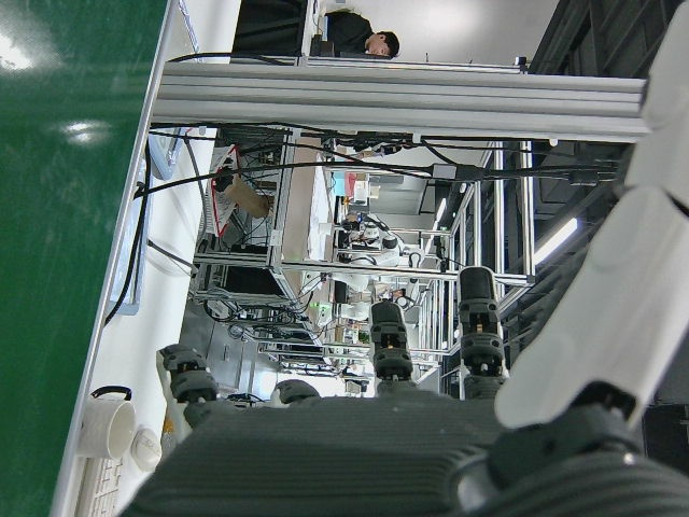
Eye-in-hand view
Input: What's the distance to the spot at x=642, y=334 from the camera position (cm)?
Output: 7.7 cm
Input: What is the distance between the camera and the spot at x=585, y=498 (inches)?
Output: 2.7 in
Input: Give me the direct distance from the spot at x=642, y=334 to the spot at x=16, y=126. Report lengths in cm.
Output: 25.4 cm
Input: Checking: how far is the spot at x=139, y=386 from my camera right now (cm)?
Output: 94.4 cm
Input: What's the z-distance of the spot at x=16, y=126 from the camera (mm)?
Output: 224 mm
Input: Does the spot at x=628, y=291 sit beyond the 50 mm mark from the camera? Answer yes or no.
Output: yes
